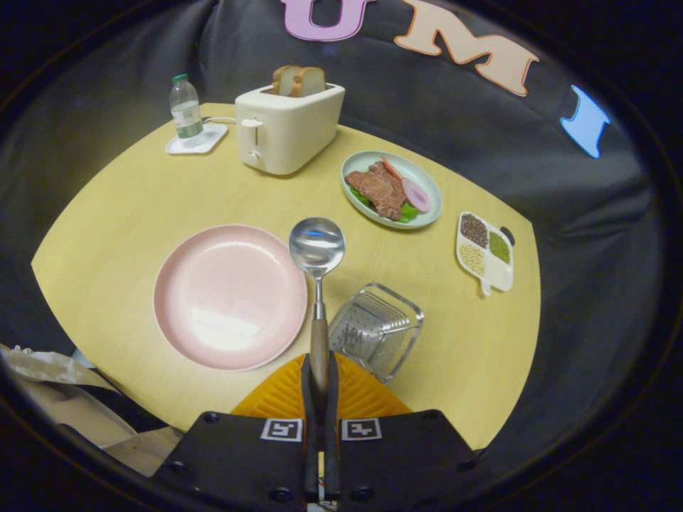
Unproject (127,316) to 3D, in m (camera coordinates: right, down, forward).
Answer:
(-0.316, 0.101, 0.223)

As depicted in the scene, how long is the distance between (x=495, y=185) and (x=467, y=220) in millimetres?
279

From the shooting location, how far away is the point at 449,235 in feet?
1.333

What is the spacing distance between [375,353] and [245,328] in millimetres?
171

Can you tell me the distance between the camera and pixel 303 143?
356 mm

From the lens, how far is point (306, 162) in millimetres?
433

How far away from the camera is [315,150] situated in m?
0.416

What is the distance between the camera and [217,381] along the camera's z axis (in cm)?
22.0

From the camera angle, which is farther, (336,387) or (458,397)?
(458,397)

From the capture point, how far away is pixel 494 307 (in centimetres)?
34.8

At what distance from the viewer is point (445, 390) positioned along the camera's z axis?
265 millimetres

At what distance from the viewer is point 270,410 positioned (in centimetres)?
7.4

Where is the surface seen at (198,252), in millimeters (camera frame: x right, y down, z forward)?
(-201, -8, 284)

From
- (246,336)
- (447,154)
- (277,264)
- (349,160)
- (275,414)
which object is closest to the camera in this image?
(275,414)

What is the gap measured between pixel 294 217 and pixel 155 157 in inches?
16.80

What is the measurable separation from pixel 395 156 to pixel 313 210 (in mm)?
239

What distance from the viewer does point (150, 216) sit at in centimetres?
30.8

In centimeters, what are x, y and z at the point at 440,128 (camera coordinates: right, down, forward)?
(26.9, -38.7, 48.6)

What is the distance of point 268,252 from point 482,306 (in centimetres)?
36.5

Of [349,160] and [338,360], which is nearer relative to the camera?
[338,360]

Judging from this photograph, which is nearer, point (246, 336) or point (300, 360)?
point (300, 360)

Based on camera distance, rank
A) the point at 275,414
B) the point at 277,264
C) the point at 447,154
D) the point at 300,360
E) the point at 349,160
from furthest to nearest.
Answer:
the point at 447,154, the point at 349,160, the point at 277,264, the point at 300,360, the point at 275,414

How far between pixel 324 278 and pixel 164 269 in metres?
0.225
